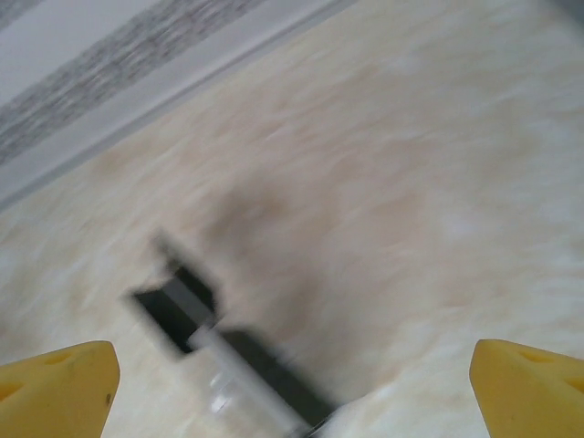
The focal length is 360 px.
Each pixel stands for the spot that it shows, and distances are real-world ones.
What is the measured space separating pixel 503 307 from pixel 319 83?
308 mm

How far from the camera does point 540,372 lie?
0.071m

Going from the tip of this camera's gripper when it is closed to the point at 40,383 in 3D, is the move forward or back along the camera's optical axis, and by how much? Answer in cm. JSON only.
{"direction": "back", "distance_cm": 2.4}

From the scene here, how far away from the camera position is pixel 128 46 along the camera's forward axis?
18.00 inches

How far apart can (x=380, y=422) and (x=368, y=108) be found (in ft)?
1.002

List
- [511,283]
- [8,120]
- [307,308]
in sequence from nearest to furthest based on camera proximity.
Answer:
[511,283] < [307,308] < [8,120]

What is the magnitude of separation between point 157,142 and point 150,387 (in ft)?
1.025

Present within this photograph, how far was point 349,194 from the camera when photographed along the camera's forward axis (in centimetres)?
36.4

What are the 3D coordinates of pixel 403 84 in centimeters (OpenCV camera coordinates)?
(12.1, -15.0, 38.8)

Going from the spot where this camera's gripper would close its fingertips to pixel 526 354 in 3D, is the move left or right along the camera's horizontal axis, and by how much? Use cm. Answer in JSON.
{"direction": "right", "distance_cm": 5.2}

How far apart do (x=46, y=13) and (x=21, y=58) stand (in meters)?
0.070

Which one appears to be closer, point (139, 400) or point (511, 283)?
point (511, 283)

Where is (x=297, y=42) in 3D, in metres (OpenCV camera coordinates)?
(0.006, -0.238, 0.470)

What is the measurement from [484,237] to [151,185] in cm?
39.3

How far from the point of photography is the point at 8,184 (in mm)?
569

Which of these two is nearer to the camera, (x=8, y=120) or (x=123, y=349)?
(x=123, y=349)

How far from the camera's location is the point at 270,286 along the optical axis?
358 millimetres

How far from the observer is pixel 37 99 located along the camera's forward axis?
0.477 meters

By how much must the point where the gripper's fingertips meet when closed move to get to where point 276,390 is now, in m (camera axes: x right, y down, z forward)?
(-0.011, 0.068, 0.128)

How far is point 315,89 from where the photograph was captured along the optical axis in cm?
43.0

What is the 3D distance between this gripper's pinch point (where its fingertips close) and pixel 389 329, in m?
0.233

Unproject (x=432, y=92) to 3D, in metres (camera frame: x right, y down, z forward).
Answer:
(0.146, -0.136, 0.372)

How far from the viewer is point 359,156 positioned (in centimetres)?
37.5

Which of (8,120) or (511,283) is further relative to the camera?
(8,120)

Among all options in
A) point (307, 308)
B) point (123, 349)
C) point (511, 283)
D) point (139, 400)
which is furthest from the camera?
point (123, 349)

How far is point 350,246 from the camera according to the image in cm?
34.3

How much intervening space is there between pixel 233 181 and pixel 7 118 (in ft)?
1.110
